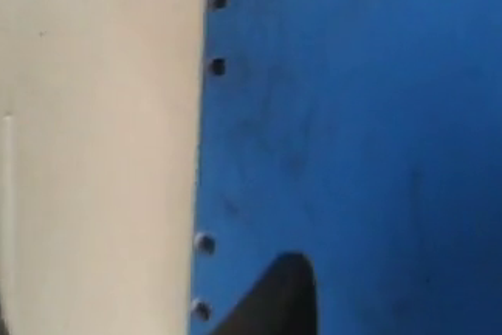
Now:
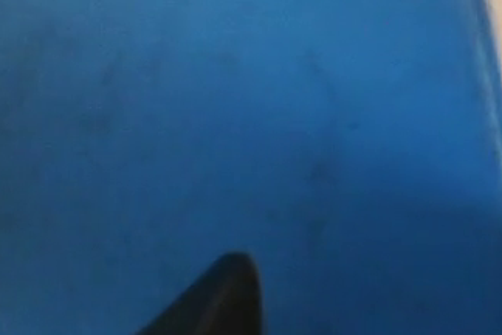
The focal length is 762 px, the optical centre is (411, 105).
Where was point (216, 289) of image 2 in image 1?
on the gripper
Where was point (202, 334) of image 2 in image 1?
on the gripper
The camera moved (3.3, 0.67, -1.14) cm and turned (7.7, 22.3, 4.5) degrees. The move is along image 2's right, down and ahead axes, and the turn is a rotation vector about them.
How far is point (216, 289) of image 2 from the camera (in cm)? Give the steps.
In image 1: it moves with the camera, so can't triangulate
Depth ≈ 10.2 cm
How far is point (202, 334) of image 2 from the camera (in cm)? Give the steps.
In image 1: it moves with the camera, so can't triangulate
Depth ≈ 9.0 cm
